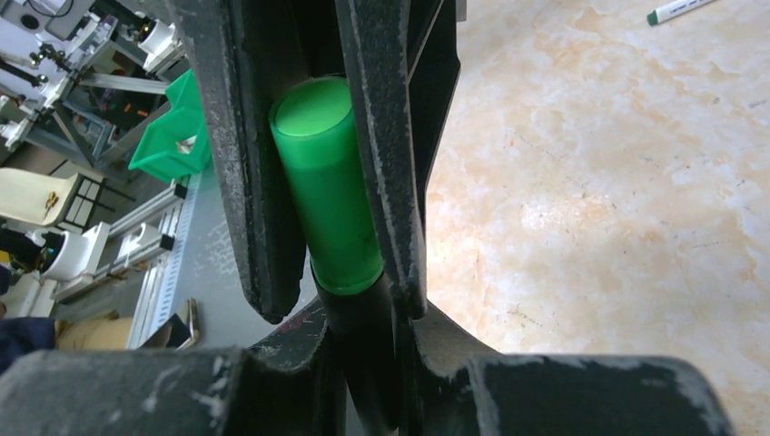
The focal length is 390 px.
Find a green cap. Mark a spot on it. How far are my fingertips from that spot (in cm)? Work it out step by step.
Where the fingertips would meet: pixel (374, 275), depth ≈ 14.9 cm
Green cap: pixel (311, 113), depth ≈ 5.9 cm
Forward = object depth - fingertip depth = 5.9 - 14.9 = -9.0 cm
Right of the fingertips ≈ -0.7 cm
Down from the fingertips ≈ -3.6 cm
Straight-line distance = √(forward² + right² + down²) = √((-9.0)² + (-0.7)² + (-3.6)²) = 9.7 cm
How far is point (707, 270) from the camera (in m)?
0.279
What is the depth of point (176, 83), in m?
0.888
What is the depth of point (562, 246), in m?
0.345
